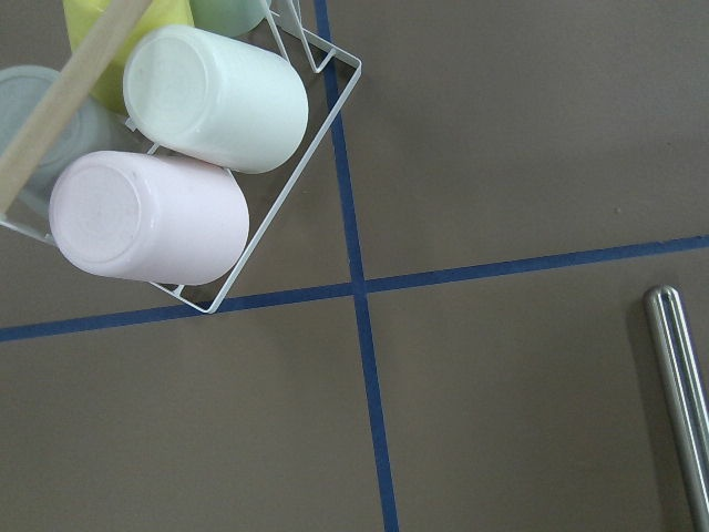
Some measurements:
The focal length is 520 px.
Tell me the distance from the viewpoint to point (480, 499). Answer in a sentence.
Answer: Relative to the camera, point (480, 499) sits at a depth of 36.8 centimeters.
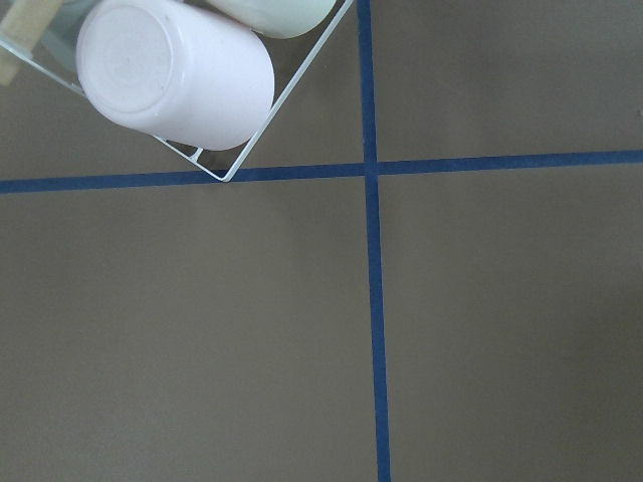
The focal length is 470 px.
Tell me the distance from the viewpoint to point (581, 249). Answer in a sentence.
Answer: Relative to the camera, point (581, 249) sits at a depth of 35.7 centimeters.
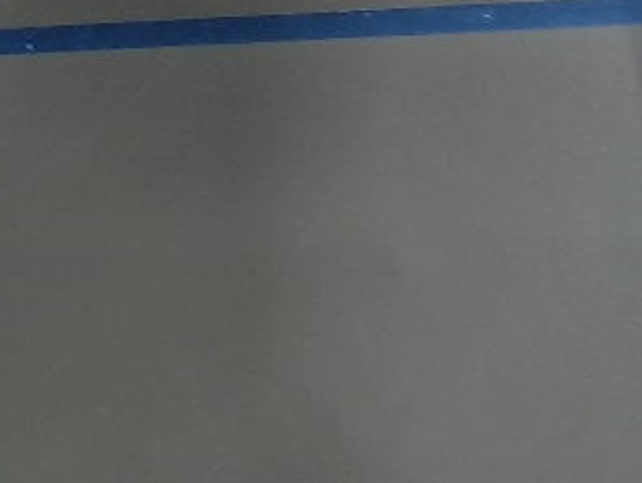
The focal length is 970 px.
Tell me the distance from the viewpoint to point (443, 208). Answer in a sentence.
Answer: Relative to the camera, point (443, 208) sits at a depth of 35.9 centimeters.
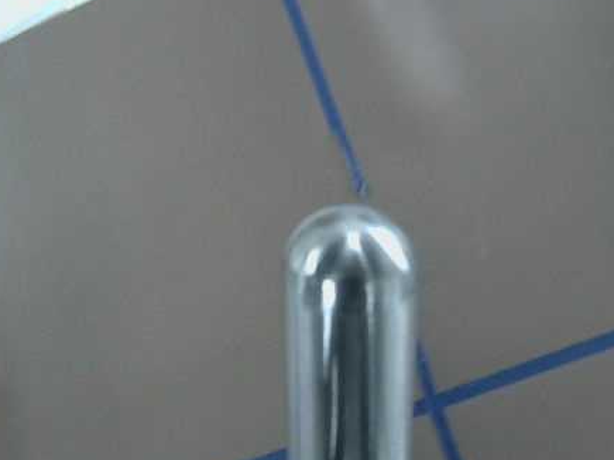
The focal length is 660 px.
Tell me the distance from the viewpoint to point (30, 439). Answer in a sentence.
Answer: Relative to the camera, point (30, 439) sits at a depth of 50.4 centimeters.
